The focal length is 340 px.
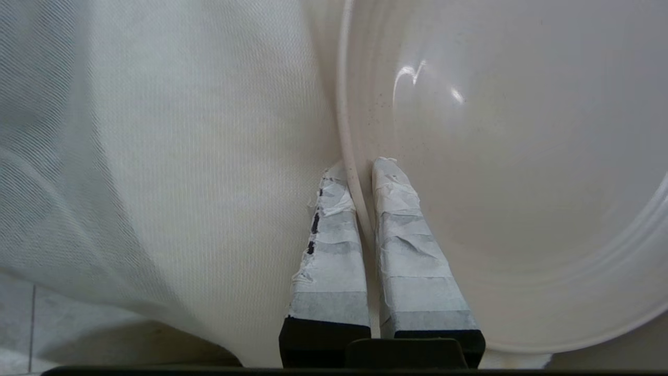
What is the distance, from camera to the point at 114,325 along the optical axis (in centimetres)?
54.0

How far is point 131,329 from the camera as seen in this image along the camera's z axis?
1.801ft

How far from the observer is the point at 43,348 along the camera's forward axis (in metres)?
0.513

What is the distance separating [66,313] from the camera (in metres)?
0.518
